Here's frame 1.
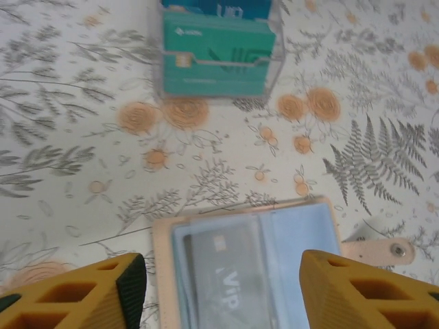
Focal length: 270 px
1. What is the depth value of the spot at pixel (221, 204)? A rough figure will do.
0.22m
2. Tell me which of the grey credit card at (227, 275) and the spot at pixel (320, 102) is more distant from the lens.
The spot at pixel (320, 102)
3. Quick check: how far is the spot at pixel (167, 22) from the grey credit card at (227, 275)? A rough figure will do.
0.19m
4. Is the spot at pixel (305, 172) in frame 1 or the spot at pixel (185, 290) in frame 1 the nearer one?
The spot at pixel (185, 290) in frame 1
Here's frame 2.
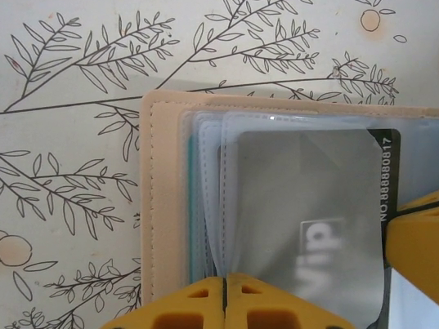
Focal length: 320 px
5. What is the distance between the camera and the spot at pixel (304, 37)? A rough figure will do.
0.11m
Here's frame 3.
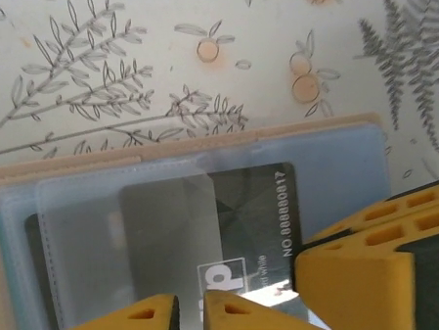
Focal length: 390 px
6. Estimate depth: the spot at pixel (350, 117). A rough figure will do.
0.16m
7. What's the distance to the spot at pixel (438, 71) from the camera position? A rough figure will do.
0.19m
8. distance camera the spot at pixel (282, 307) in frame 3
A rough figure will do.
0.13m
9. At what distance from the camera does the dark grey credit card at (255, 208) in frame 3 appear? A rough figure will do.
0.12m
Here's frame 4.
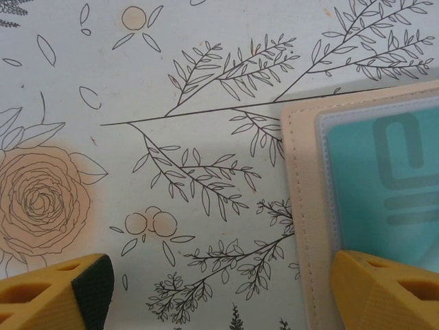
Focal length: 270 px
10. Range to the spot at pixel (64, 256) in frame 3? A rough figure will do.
0.11m
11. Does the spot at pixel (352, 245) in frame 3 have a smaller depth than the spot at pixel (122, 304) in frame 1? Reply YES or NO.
NO
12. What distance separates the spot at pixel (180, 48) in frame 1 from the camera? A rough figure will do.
0.20m
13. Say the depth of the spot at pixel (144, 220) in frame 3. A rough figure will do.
0.11m
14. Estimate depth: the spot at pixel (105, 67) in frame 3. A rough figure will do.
0.12m
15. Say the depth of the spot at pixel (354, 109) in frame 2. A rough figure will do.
0.12m
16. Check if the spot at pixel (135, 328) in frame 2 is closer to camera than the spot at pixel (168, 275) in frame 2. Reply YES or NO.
YES
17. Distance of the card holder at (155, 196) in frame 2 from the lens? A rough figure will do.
0.10m
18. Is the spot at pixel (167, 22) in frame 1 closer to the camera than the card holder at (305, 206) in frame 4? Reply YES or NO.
NO
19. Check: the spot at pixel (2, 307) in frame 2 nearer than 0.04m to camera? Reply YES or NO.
NO
